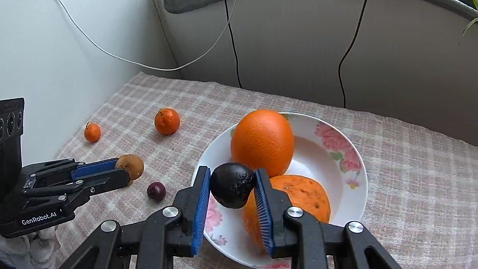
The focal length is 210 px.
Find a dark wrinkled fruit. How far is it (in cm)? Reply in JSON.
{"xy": [231, 187], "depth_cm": 10.8}
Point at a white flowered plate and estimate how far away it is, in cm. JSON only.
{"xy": [358, 177], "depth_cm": 16.8}
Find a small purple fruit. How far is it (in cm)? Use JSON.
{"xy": [155, 190], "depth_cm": 22.4}
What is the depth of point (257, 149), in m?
0.181
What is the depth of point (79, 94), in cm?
38.5
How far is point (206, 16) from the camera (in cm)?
43.3
